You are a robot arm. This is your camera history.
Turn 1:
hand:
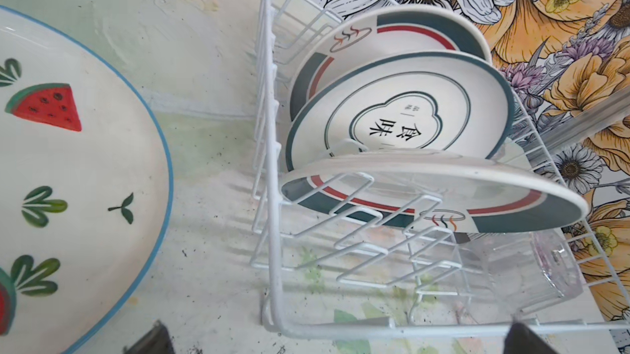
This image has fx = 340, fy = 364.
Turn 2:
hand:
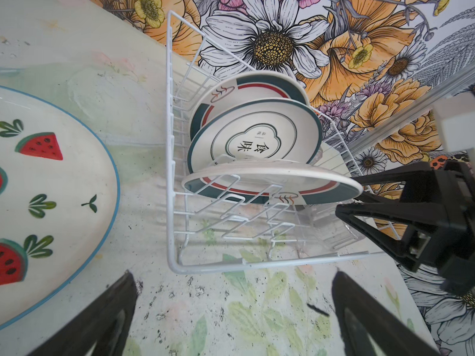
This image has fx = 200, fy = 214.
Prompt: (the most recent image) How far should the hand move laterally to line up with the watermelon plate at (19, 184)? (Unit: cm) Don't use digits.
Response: nineteen centimetres to the left

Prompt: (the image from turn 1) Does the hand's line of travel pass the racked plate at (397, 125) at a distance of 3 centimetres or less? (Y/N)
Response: N

